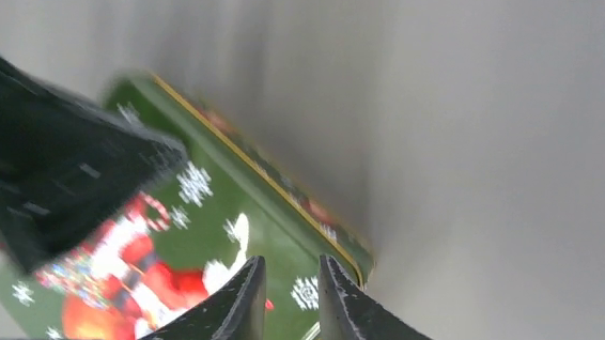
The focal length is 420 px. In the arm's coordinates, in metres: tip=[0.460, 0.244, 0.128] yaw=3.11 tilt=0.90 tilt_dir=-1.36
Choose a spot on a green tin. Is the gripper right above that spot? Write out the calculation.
Green tin: pixel (229, 209)
Spot straight below the gripper: (318, 252)
Gap right in the picture ≈ -0.043 m
Gap up in the picture ≈ 0.019 m
Picture right, in the arm's axes = (cos(yaw), sin(yaw)) = (cos(3.11), sin(3.11)) = (-1.000, 0.032)
Picture up, in the arm's axes = (-sin(yaw), cos(yaw)) = (-0.032, -1.000)
Move = gap right × picture right + gap up × picture up = -0.043 × (-1.000, 0.032) + 0.019 × (-0.032, -1.000) = (0.042, -0.020) m
Target = tip + move = (0.460, 0.244) + (0.042, -0.020) = (0.502, 0.224) m
Length of the move = √(0.042² + (-0.020)²) = 0.047 m
Lined up (within 0.02 m)? 0.047 ≥ 0.02, so no
